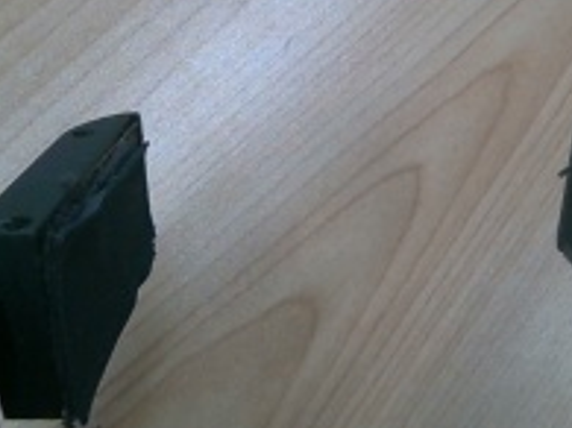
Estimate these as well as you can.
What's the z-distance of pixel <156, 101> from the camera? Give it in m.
0.140 metres.
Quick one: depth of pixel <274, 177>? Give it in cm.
14.1 centimetres.
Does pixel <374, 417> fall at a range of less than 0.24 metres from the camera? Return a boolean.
True
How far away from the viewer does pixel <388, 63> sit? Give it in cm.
15.3 centimetres.
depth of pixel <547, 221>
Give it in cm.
15.0 centimetres.
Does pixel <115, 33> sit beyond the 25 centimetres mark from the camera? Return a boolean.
False
